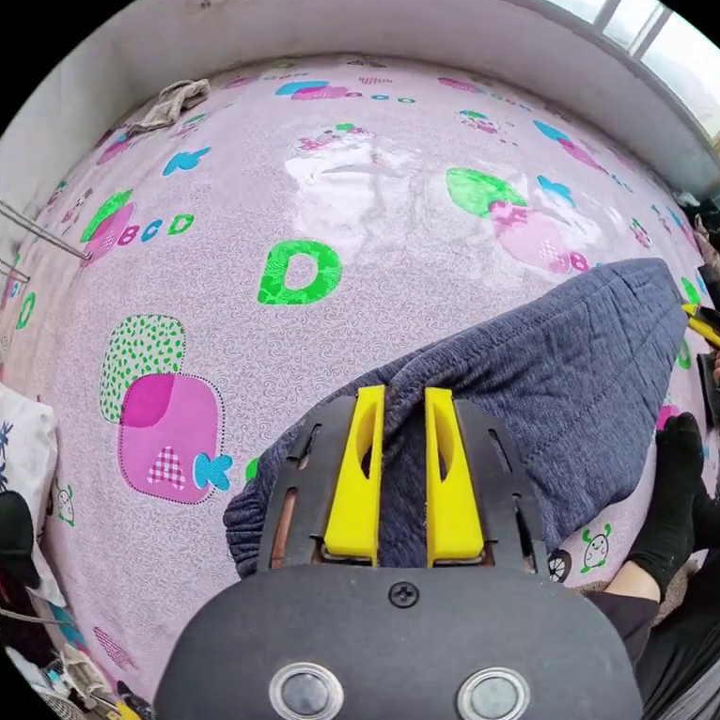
the depth at point (563, 601)? Reply in plain English. It's 3 cm away.
I want to know how far point (366, 348) is from the camera. Reply in plain English. Somewhere near 25 cm.
Point (567, 566) — depth? Reply in plain English. Maybe 18 cm.
What distance separates point (404, 205) from point (609, 557)? Reply in plain English. They're about 54 cm apart.
Check which of point (286, 302) and point (404, 205) is farther from the camera. Reply in plain English. Point (404, 205) is deeper.
Quick one: depth of point (593, 543)? Reply in plain English. Depth: 18 cm.
Depth estimate for point (609, 557), please. Reply in plain English. About 17 cm.
Kindly provide the distance between point (366, 348) and point (593, 543). Reply in plain English. I get 36 cm.
